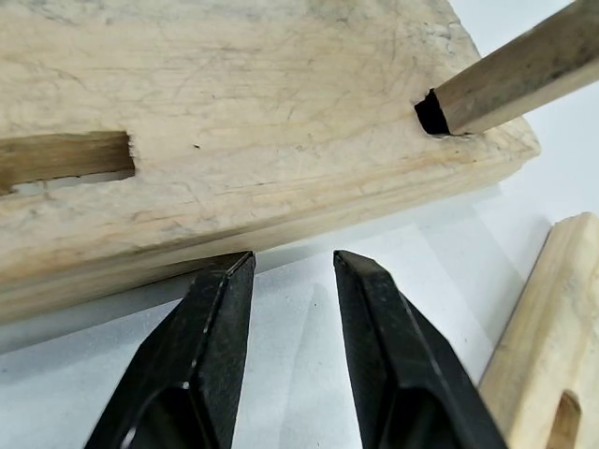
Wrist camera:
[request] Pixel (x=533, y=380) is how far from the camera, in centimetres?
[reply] 9.5 centimetres.
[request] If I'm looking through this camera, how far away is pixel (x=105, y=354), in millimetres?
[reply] 78 millimetres.
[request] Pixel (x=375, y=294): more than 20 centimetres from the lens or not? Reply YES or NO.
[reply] NO.
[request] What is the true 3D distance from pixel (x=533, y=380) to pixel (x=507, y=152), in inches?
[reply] 3.5 inches.
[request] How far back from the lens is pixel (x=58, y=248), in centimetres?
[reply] 5.8 centimetres.
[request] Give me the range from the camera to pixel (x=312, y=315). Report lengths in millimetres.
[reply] 99 millimetres.
